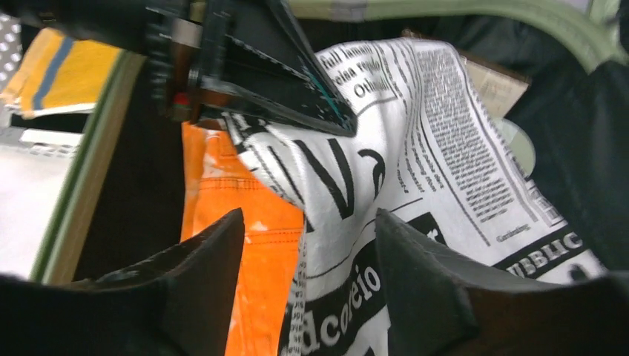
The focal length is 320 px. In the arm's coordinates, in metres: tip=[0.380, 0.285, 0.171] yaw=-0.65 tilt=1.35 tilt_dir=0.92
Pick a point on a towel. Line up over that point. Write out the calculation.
Towel: pixel (56, 84)
Going straight down, the gripper lands at: (309, 215)
Error right in the picture ≈ -0.251 m
Error up in the picture ≈ 0.172 m
Picture right, in the arm's axes = (cos(yaw), sin(yaw)) = (cos(-0.65), sin(-0.65)) = (0.796, -0.605)
Picture up, in the arm's axes = (-sin(yaw), cos(yaw)) = (0.605, 0.796)
Move = error right × picture right + error up × picture up = -0.251 × (0.796, -0.605) + 0.172 × (0.605, 0.796) = (-0.096, 0.289) m
Target = tip + move = (0.380, 0.285) + (-0.096, 0.289) = (0.284, 0.574) m
Length of the move = √((-0.096)² + 0.289²) = 0.305 m
Already lined up (within 0.02 m)? 0.305 ≥ 0.02, so no
